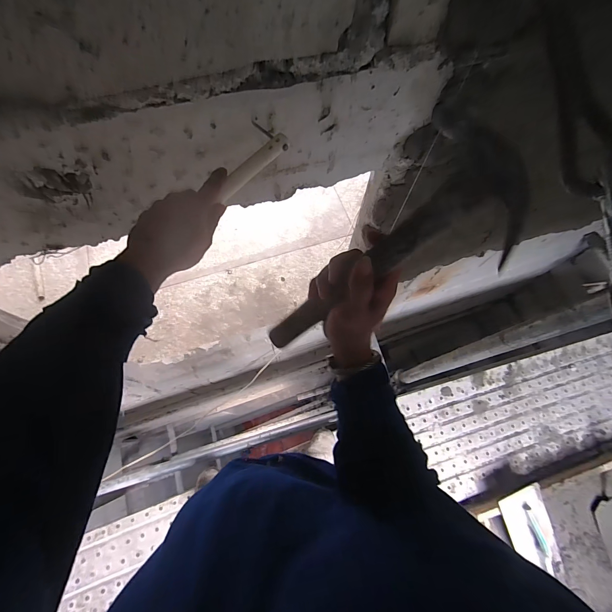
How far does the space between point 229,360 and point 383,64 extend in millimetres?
1463

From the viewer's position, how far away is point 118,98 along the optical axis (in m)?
0.35

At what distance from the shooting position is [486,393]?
1.28 meters

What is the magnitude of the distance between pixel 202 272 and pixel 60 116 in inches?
99.38

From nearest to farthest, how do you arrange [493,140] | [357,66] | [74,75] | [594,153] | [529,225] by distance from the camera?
1. [493,140]
2. [594,153]
3. [74,75]
4. [357,66]
5. [529,225]

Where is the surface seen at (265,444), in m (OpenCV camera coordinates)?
(-0.167, 0.579, 1.339)

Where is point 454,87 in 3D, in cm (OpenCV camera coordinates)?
(23.2, -34.2, 47.5)

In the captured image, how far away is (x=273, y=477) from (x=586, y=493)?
53.98 inches

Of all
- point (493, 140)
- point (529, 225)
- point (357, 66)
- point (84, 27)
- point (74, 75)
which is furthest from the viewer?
point (529, 225)

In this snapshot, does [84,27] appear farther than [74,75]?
No

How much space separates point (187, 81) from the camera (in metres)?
0.36

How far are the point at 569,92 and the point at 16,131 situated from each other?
0.56 m

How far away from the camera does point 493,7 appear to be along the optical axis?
385 mm

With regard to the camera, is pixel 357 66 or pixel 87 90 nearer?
pixel 87 90

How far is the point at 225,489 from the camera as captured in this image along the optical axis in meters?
0.38

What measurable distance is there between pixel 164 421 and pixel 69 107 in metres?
2.56

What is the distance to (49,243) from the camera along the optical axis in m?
0.51

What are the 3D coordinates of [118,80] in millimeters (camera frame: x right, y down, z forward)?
(-203, -244, 337)

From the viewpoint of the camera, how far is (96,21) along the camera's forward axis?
286 mm

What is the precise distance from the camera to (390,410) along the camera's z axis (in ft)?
1.24

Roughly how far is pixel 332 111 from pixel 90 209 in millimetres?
386

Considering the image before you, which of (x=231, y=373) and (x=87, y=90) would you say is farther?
(x=231, y=373)

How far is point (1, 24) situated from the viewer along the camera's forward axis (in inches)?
10.63
